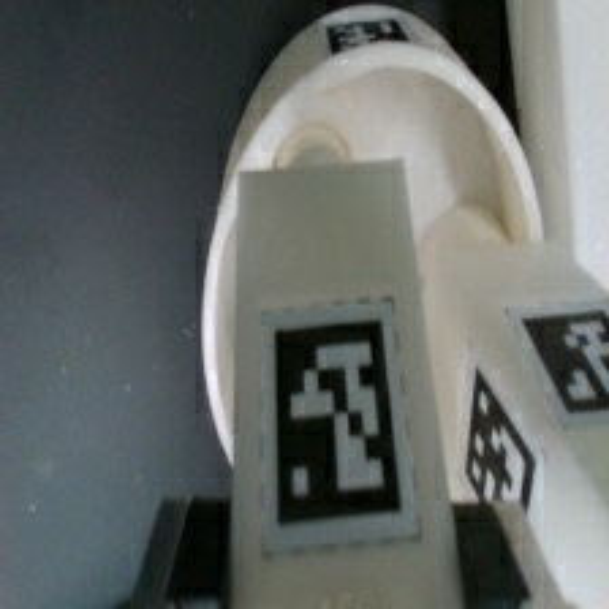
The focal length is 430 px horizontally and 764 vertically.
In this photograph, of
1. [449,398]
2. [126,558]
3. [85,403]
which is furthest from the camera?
[126,558]

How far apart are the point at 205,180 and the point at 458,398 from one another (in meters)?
0.088

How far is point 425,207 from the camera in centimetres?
13.4

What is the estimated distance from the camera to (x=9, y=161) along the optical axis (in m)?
0.138

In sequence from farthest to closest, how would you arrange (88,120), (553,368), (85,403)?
(85,403), (88,120), (553,368)

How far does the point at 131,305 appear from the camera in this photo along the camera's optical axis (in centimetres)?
15.5

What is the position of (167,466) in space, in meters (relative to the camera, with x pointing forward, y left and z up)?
(0.177, 0.058, -0.039)

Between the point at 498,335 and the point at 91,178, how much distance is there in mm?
125

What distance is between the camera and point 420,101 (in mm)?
124

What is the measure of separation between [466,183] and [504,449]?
0.172ft

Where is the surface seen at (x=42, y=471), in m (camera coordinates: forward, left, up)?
(0.174, 0.108, -0.039)

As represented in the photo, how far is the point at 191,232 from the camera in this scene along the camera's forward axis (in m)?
0.149

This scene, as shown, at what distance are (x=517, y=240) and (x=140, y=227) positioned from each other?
0.393ft

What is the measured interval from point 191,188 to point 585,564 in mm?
121

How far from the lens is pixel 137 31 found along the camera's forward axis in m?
0.130

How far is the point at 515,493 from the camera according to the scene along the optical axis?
3.71 inches

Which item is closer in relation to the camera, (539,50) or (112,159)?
(539,50)

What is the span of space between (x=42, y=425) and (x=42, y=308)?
0.100ft

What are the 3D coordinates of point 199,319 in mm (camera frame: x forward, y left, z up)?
(159, 40, -4)

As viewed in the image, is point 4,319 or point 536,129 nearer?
point 536,129

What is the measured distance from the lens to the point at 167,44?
13.1 centimetres

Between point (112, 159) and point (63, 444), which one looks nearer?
point (112, 159)

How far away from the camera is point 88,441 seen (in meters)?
0.171
